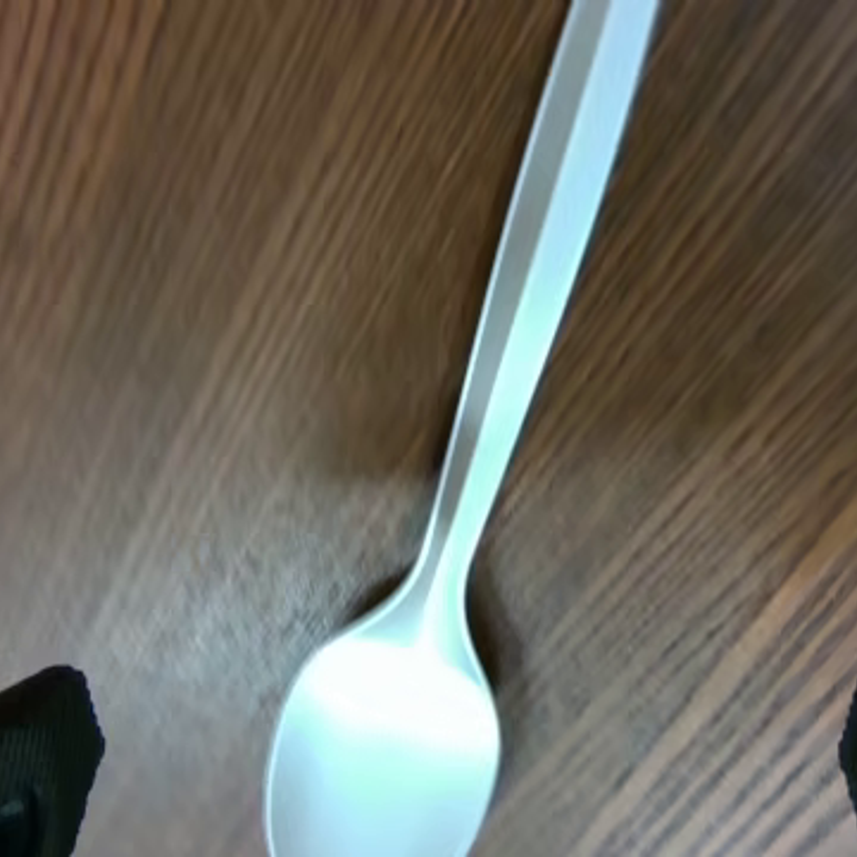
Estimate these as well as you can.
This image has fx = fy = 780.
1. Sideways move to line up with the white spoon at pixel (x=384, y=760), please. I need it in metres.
0.015 metres left
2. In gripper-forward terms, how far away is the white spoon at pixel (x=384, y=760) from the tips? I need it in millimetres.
around 26 millimetres
